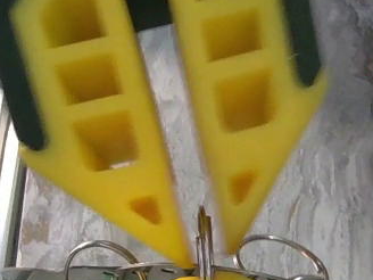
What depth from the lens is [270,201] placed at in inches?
11.72

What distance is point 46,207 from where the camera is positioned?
0.304 m

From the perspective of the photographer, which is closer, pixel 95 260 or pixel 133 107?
pixel 133 107

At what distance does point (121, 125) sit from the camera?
3.41 inches

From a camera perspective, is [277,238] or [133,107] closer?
[133,107]

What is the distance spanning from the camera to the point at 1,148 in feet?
1.086

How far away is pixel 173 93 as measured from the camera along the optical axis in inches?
13.64

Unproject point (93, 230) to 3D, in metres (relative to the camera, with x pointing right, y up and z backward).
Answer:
(-0.060, -0.059, -0.294)

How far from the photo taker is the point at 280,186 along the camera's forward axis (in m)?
0.302

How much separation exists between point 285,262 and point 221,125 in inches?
8.48

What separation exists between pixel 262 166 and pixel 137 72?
29mm

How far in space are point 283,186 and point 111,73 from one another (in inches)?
9.23

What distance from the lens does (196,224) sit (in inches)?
11.43

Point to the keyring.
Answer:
[202, 244]

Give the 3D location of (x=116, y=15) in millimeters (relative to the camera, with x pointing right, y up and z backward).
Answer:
(-13, 23, -81)

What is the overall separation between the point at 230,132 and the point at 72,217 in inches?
9.34

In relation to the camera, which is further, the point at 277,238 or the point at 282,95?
the point at 277,238

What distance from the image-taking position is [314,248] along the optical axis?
0.280 metres
